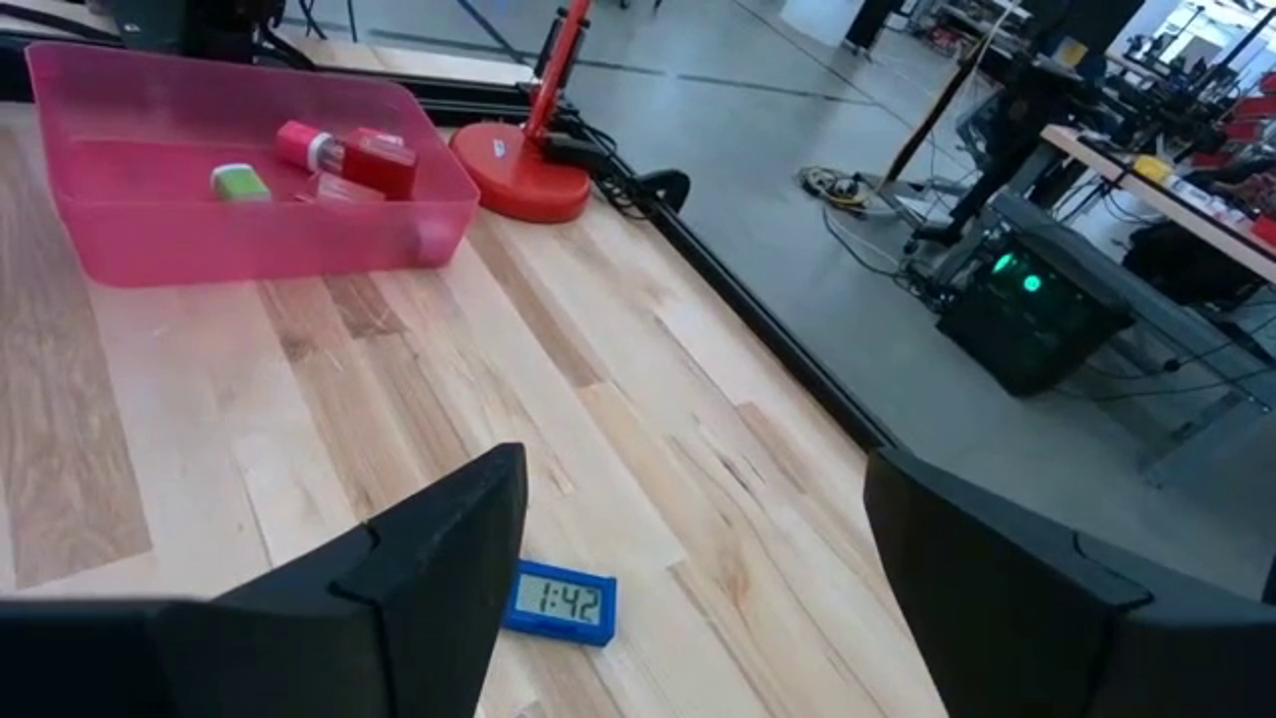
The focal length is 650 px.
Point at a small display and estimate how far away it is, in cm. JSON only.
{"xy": [561, 601], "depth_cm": 34.3}
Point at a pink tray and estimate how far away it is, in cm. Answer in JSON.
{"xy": [140, 218], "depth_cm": 37.0}
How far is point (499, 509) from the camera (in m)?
0.089
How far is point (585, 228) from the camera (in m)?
0.652
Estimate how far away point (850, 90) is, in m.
5.206
